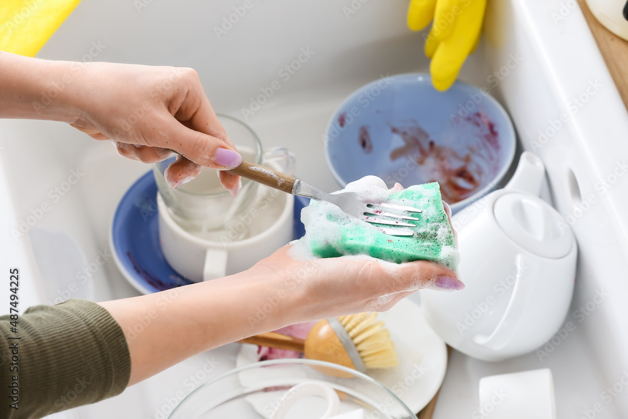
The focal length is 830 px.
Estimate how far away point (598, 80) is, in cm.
69.5
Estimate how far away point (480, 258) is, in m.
0.679
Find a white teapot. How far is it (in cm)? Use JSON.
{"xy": [507, 272], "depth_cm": 67.0}
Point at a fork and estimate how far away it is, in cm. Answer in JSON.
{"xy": [338, 200], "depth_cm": 63.2}
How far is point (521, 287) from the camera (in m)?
0.660
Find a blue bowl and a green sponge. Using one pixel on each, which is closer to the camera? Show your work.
Blue bowl: at (422, 137), depth ≈ 91.5 cm
Green sponge: at (379, 244), depth ≈ 61.2 cm
Comparison: 61.2 < 91.5
Answer: green sponge
